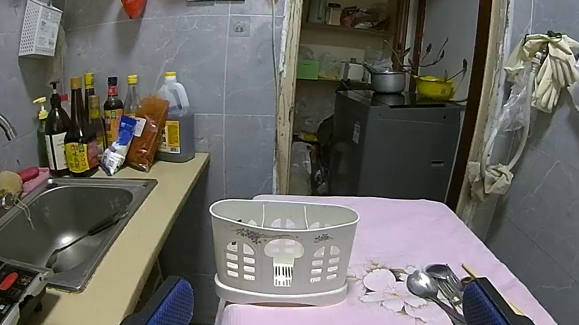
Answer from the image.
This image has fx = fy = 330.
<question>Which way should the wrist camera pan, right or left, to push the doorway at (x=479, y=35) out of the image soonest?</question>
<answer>left</answer>
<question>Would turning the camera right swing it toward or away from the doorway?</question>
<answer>toward</answer>
